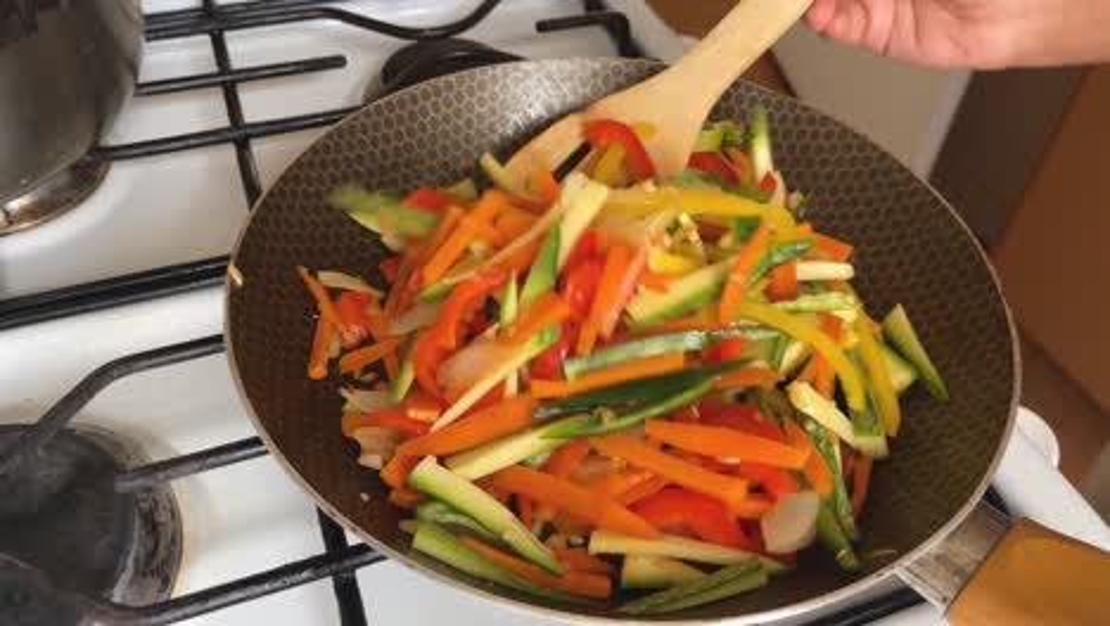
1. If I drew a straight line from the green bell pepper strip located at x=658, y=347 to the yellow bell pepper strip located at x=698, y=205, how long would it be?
6.2cm
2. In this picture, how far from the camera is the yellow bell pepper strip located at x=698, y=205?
60.0cm, roughly.
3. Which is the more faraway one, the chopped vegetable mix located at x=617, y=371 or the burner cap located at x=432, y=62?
The burner cap is deeper.
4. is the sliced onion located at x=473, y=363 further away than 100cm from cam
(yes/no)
No.
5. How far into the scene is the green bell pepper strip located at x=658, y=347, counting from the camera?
Estimated at 56.9cm.
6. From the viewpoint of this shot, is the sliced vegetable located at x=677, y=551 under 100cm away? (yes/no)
Yes.
